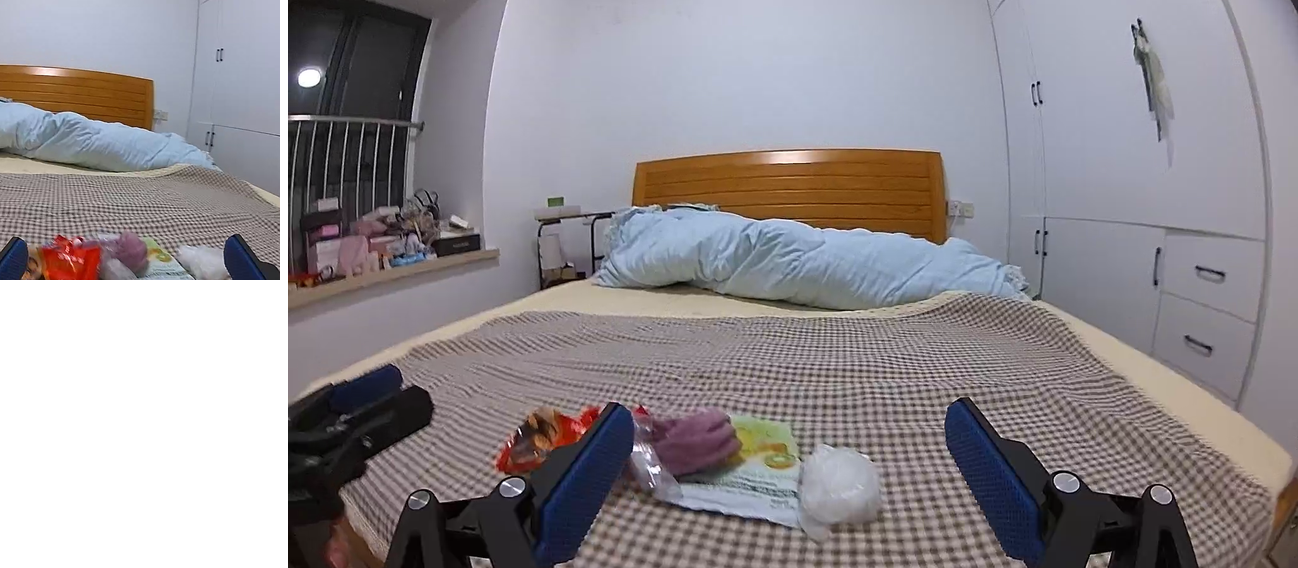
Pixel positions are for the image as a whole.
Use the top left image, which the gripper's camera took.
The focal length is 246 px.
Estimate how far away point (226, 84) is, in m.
1.849
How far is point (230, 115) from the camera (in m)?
1.813
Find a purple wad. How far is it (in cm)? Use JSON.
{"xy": [132, 249], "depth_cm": 34.6}
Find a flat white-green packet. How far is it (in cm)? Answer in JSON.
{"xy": [160, 271], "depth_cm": 36.2}
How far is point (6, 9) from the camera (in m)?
1.684
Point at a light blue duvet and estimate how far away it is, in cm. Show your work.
Pixel: (64, 141)
Edge pixels: (76, 165), (82, 115)
Size in pixels = √((82 − 76)² + (165 − 115)²) = 50 px
Physical size ≈ 22.2 cm
Distance from the camera = focal length × physical size ÷ size in pixels = 246 × 22.2 ÷ 50 = 109.2 cm
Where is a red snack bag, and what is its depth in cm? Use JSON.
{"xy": [68, 269], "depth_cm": 26.8}
